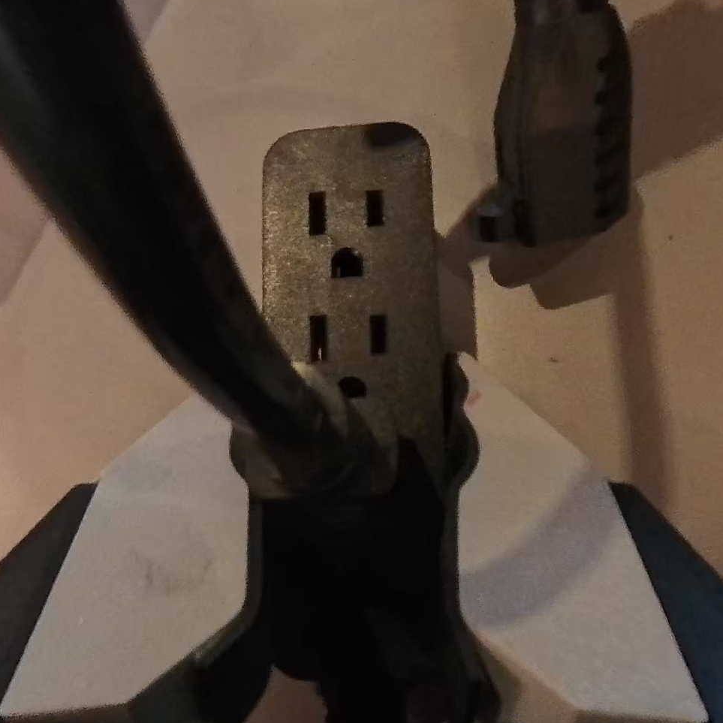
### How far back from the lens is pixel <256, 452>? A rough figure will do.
10 cm

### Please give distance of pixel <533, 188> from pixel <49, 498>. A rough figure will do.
15 cm

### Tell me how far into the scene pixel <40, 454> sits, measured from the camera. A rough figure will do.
17 cm

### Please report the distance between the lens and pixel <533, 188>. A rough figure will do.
14 cm

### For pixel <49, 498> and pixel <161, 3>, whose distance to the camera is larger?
Pixel <161, 3>

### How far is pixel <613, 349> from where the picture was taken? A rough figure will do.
15 cm

